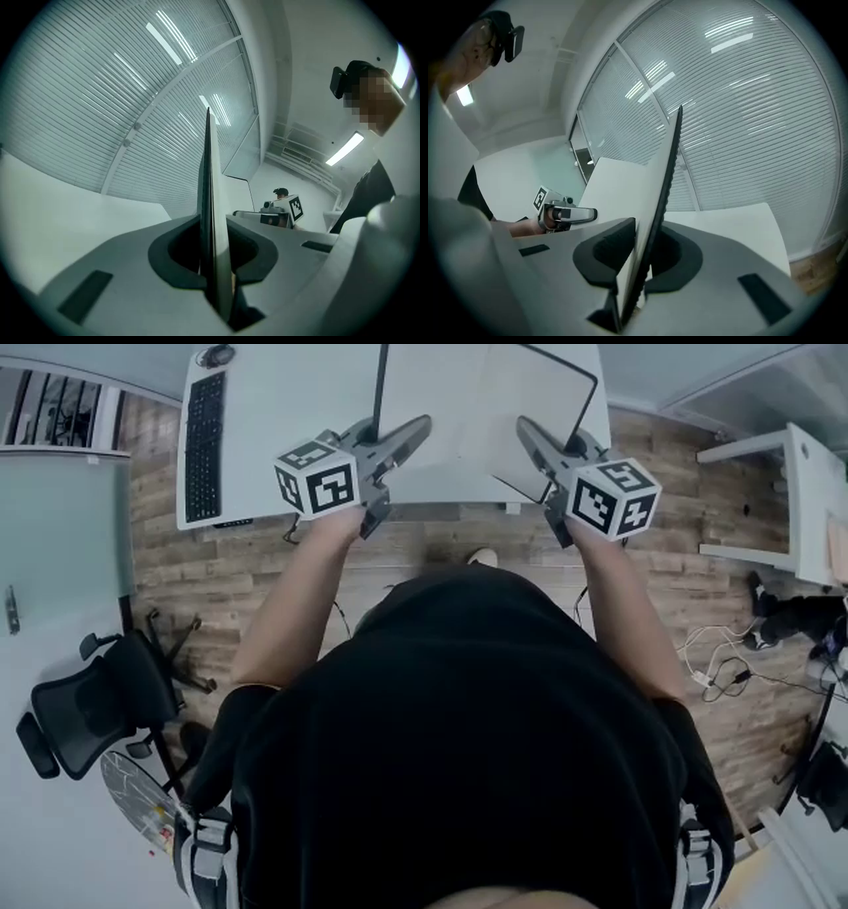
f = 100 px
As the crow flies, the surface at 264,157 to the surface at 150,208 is 162.5 in.
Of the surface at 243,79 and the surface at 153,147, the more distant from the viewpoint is the surface at 243,79.
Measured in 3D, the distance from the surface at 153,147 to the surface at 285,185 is 169.6 in.
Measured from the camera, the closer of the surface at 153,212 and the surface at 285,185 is the surface at 153,212.
